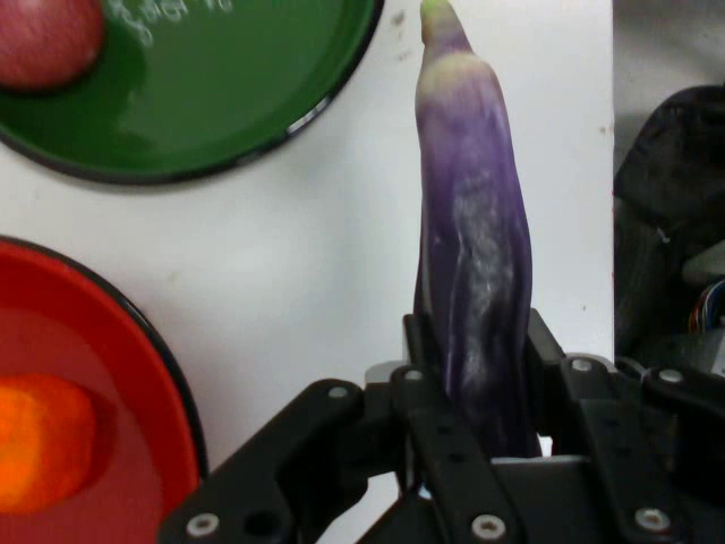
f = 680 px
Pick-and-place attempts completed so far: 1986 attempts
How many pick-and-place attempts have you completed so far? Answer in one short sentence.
I have completed 1986 pick-and-place attempts so far.
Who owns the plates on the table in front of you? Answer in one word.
Unknown
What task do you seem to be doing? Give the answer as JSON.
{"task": "holding an eggplant in the gripper, probably to pick it up or place it"}
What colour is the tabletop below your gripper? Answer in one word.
White
Which one is more distant from the lens: the long purple eggplant seen at (475, 249) or the green plate seen at (227, 113)?
The green plate.
The red plate seen at (79, 340) — depth? Round it. Write numbers in words.
Twelve inches.
From the camera's point of view, is pixel (576, 31) or the spot seen at (40, 436) farther away?
Pixel (576, 31).
